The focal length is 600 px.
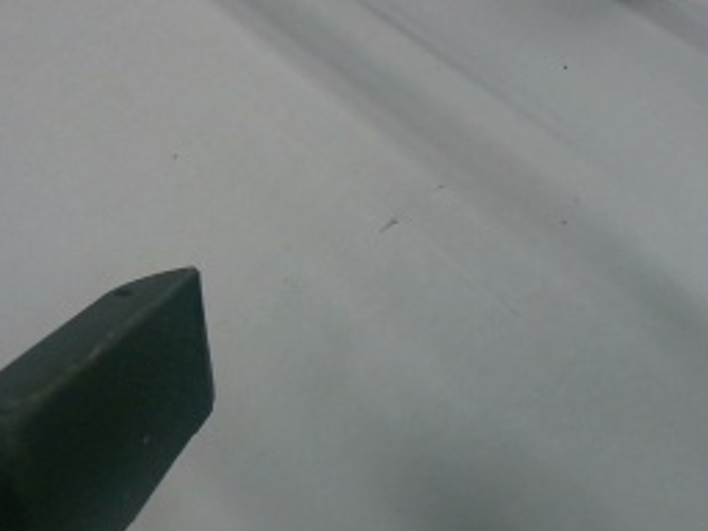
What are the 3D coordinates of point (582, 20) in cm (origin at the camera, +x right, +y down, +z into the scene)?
(7.8, -8.4, 19.5)

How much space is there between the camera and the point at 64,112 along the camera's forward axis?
0.198 meters

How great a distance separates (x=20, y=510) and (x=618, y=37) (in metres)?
0.202

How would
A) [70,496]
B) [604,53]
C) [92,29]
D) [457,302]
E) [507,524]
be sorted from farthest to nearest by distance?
[92,29]
[604,53]
[457,302]
[507,524]
[70,496]

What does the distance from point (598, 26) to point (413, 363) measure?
0.435 feet

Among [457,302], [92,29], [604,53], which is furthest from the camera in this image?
[92,29]

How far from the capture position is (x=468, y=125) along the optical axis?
0.592 ft

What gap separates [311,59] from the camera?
0.198 m

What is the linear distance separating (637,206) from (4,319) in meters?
0.175

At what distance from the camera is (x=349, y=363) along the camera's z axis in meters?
0.155

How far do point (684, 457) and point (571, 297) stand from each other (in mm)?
48

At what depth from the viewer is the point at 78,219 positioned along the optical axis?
0.181 metres

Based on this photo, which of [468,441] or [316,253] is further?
[316,253]

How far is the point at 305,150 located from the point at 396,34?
5.4cm

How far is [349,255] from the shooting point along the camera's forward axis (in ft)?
0.550

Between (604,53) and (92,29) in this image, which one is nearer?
(604,53)

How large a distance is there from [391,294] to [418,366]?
0.069 feet

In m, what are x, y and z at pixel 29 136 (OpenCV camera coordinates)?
(-0.096, -0.039, 0.196)

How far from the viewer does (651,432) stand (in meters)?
0.139

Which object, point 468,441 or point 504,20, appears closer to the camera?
point 468,441

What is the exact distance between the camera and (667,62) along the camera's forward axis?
0.184 meters

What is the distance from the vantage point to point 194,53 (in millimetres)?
204

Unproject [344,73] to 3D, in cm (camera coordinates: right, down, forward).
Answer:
(-0.2, -6.2, 19.4)
